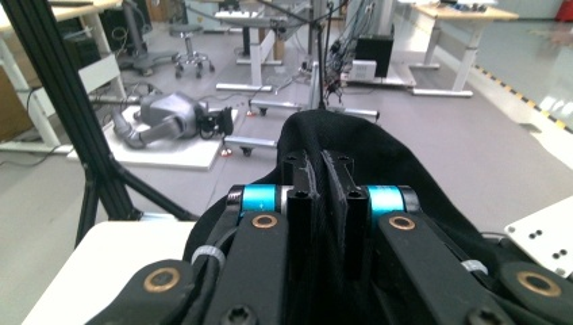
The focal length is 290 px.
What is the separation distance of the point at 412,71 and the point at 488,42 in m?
1.98

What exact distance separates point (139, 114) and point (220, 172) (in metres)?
0.72

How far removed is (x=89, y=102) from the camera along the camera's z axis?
102.1 centimetres

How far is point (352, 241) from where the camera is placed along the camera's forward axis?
3.19 inches

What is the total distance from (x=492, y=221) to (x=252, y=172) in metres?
1.21

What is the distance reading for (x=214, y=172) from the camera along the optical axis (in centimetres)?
161.4

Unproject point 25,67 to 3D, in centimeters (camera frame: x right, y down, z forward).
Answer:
(-140.3, -51.0, 156.0)

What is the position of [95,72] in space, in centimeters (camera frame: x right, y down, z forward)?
(-129.8, -60.8, 197.0)

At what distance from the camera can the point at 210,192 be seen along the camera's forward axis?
1.49 meters

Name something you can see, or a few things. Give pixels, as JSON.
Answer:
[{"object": "black cloth", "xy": [352, 145]}]

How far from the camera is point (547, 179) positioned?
1.63 metres

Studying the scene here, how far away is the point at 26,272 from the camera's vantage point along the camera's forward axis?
1.09 metres

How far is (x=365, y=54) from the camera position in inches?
102.88

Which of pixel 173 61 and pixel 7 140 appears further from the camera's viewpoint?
pixel 173 61

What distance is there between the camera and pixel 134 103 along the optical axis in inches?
90.72

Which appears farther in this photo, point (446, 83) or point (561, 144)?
point (446, 83)

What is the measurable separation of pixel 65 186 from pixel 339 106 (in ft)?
5.82

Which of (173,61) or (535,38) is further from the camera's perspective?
(535,38)
